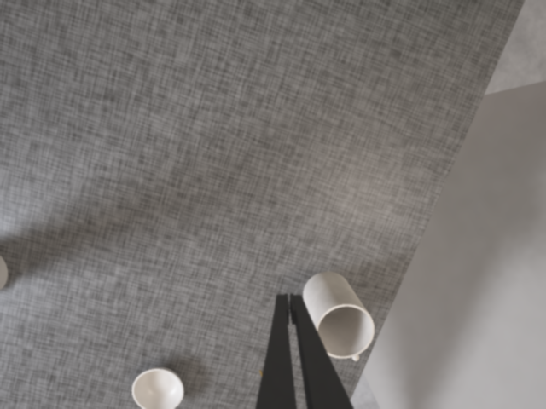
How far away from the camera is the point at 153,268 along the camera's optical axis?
500 mm

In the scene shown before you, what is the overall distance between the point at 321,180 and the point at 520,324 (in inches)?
22.15

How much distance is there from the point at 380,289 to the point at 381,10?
1.442 ft

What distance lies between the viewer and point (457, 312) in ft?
2.691

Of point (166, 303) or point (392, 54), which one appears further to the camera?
point (166, 303)

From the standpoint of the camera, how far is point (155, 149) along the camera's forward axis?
465 mm

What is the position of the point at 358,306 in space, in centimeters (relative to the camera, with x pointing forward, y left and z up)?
(41.1, -11.6, -13.7)

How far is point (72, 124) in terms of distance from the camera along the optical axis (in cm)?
45.3

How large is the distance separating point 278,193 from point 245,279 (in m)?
0.155

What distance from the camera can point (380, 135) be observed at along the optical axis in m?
0.479

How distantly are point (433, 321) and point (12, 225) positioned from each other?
3.351 feet

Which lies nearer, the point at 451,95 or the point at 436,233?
the point at 451,95

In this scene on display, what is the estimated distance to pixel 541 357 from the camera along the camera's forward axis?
59.1cm

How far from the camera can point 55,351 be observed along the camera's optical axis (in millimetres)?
518

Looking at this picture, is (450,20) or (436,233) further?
(436,233)

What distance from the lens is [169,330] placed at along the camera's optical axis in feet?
1.710

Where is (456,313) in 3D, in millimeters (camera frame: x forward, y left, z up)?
(821, -496, -296)
